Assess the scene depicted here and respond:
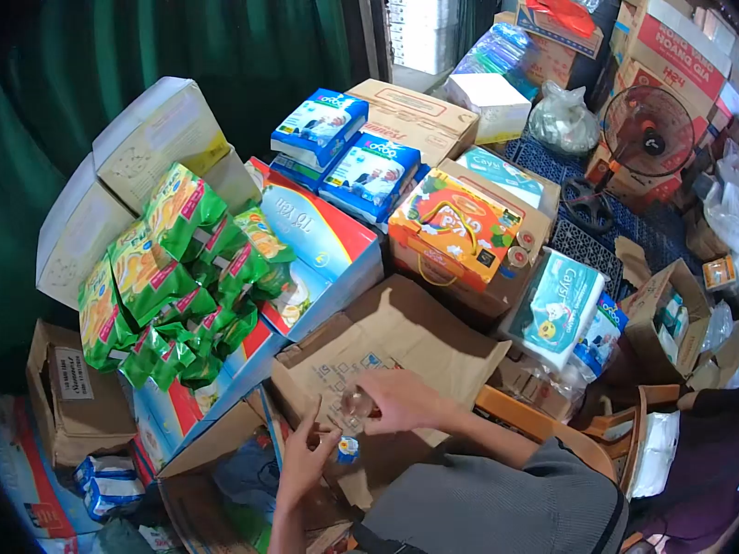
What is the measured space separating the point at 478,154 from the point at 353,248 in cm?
57.0

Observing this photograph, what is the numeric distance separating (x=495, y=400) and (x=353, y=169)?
60.8cm

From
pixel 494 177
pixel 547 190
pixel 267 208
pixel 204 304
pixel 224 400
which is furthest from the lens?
pixel 547 190

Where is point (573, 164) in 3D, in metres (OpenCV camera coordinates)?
(1.287, -0.719, 1.352)

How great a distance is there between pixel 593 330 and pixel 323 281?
692 mm

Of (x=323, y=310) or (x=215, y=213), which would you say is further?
(x=323, y=310)

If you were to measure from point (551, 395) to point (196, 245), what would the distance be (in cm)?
89.6

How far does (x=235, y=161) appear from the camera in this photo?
534 mm

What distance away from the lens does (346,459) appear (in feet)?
1.314

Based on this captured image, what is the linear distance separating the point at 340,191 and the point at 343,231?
0.116 metres

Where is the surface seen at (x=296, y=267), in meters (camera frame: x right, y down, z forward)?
(-0.157, -0.019, 0.598)

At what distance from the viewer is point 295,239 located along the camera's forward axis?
63.2 centimetres

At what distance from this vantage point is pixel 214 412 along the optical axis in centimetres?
50.5

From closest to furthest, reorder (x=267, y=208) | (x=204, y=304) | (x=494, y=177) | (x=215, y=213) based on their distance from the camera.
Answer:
(x=215, y=213) < (x=204, y=304) < (x=267, y=208) < (x=494, y=177)

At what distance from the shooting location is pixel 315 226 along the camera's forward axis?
63.0 cm

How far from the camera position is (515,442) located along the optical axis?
0.348 m

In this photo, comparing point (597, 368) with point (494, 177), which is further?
point (494, 177)

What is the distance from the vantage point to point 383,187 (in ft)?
2.065

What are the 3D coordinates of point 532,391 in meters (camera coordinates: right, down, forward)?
(0.446, 0.319, 0.645)

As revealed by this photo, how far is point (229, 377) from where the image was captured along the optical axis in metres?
0.513

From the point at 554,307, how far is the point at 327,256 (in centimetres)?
56.5

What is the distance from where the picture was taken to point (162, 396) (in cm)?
50.6

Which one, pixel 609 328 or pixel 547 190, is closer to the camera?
pixel 609 328
